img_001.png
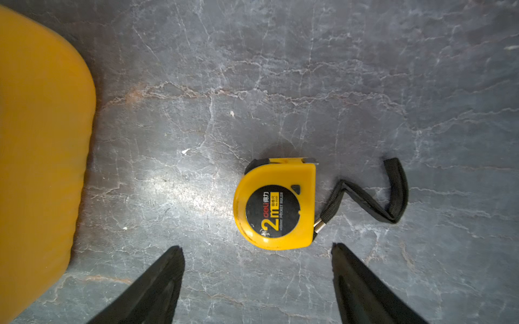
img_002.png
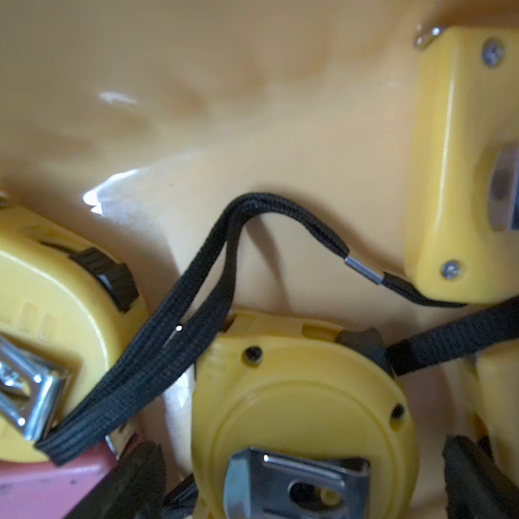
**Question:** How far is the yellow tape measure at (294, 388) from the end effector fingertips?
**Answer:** 2.7 cm.

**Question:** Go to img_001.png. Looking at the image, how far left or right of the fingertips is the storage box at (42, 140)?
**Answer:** 13.2 cm to the left.

